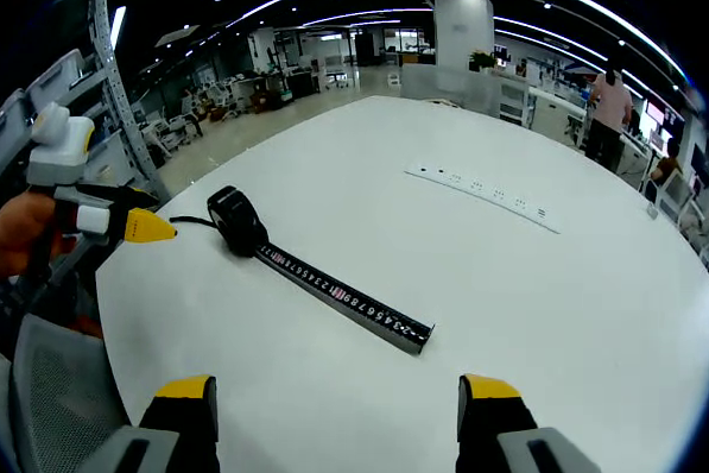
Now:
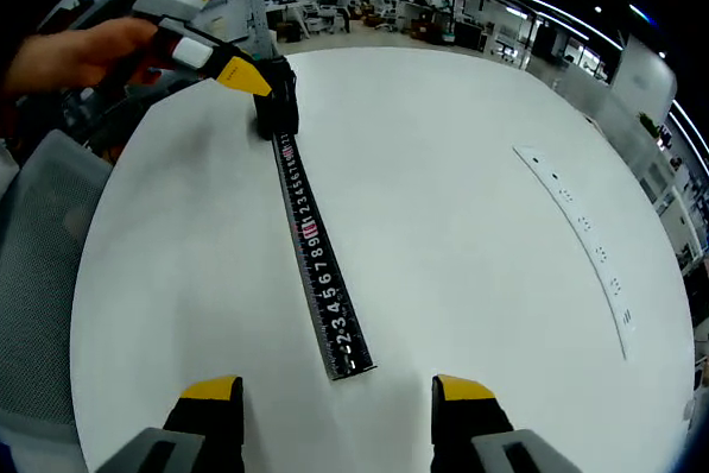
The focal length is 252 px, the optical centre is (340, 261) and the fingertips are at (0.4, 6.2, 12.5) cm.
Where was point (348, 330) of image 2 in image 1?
[405, 324]
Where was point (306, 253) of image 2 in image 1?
[349, 306]
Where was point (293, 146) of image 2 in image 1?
[279, 251]
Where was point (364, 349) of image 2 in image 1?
[421, 326]
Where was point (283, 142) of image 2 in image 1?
[266, 252]
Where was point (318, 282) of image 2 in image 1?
[369, 314]
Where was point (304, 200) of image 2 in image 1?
[320, 280]
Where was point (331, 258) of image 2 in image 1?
[367, 298]
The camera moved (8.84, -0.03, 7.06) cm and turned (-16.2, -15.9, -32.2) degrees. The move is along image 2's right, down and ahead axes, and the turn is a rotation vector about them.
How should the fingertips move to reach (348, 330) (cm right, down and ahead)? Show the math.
In image 1: (405, 324)
Lens distortion: small
With the camera's turn undone = (405, 324) rotated by (16.2, 15.9, 32.2) degrees = (450, 303)
Parallax in x = 450 − 348 = 102 px
Pixels from centre = 450 − 340 = 110 px
Depth = (focal length × move right − pixels from centre × move ahead) / parallax = (252 × 8.84 − 110 × 7.06) / 102 = (2227.68 − 776.6) / 102 = 1451.08 / 102 = 14.2 cm
Right of the camera = (x − centre x) × depth / focal length = (348 − 340) × 14.2 / 252 = 0.5 cm
Down from the camera = (y − centre y) × depth / focal length = (330 − 261) × 14.2 / 252 = 3.9 cm
Offset = (right, down, depth) − fingertips = (0.5, 3.9, 14.2) − (0.4, 6.2, 12.5) = (0.1, -2.3, 1.7) cm
Between the fingers? no
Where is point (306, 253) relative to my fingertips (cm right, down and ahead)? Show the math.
In image 1: (349, 306)
Lens distortion: small
With the camera's turn undone = (349, 306) rotated by (16.2, 15.9, 32.2) degrees = (411, 255)
Parallax in x = 411 − 306 = 105 px
Pixels from centre = 411 − 340 = 71 px
Depth = (focal length × move right − pixels from centre × move ahead) / parallax = (252 × 8.84 − 71 × 7.06) / 105 = (2227.68 − 501.26) / 105 = 1726.42 / 105 = 16.4 cm
Right of the camera = (x − centre x) × depth / focal length = (306 − 340) × 16.4 / 252 = -2.2 cm
Down from the camera = (y − centre y) × depth / focal length = (253 − 261) × 16.4 / 252 = -0.5 cm
Offset = (right, down, depth) − fingertips = (-2.2, -0.5, 16.4) − (0.4, 6.2, 12.5) = (-2.6, -6.7, 3.9) cm
Between the fingers? no
